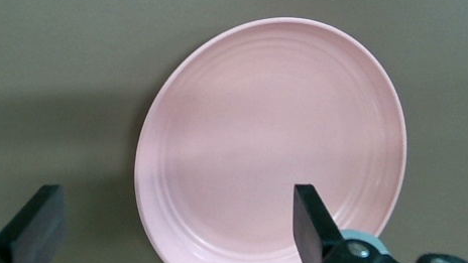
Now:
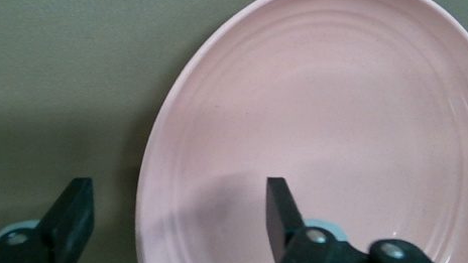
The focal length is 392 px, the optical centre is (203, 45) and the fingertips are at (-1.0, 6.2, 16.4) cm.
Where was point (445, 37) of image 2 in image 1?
[363, 63]
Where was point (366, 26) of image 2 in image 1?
[308, 51]
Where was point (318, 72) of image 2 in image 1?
[270, 79]
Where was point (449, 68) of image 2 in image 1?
[366, 84]
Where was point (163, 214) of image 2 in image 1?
[153, 172]
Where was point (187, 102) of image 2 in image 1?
[173, 94]
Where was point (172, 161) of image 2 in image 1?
[162, 132]
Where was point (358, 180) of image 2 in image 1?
[293, 157]
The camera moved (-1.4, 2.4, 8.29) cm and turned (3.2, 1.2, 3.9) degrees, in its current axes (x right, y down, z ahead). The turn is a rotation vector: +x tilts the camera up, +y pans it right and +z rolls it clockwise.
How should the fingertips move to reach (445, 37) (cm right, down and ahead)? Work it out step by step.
Same point in image 1: (363, 63)
Lens distortion: small
Corrected for the turn = (363, 63) rotated by (-3.2, -1.2, -3.9) degrees = (356, 74)
Shift in x = 356 - 445 = -89 px
Pixels from centre = 356 - 203 = 153 px
Depth = (focal length * move right - pixels from centre * move ahead) / shift = (392 * (-1.4) - 153 * 8.29) / (-89) = (-548.8 - 1268.37) / (-89) = -1817.17 / (-89) = 20.4 cm
Right of the camera = (x - centre x) * depth / focal length = (445 - 203) * 20.4 / 392 = 12.6 cm
Down from the camera = (y - centre y) * depth / focal length = (37 - 45) * 20.4 / 392 = -0.4 cm
Offset = (right, down, depth) - fingertips = (12.6, -0.4, 20.4) - (-1.0, 6.2, 16.4) = (13.6, -6.6, 4.0) cm
Between the fingers? no
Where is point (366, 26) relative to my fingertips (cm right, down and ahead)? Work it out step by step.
Same point in image 1: (308, 51)
Lens distortion: small
Corrected for the turn = (308, 51) rotated by (-3.2, -1.2, -3.9) degrees = (300, 66)
Shift in x = 300 - 366 = -66 px
Pixels from centre = 300 - 203 = 97 px
Depth = (focal length * move right - pixels from centre * move ahead) / shift = (392 * (-1.4) - 97 * 8.29) / (-66) = (-548.8 - 804.13) / (-66) = -1352.93 / (-66) = 20.5 cm
Right of the camera = (x - centre x) * depth / focal length = (366 - 203) * 20.5 / 392 = 8.5 cm
Down from the camera = (y - centre y) * depth / focal length = (26 - 45) * 20.5 / 392 = -1.0 cm
Offset = (right, down, depth) - fingertips = (8.5, -1.0, 20.5) - (-1.0, 6.2, 16.4) = (9.5, -7.2, 4.1) cm
Between the fingers? no
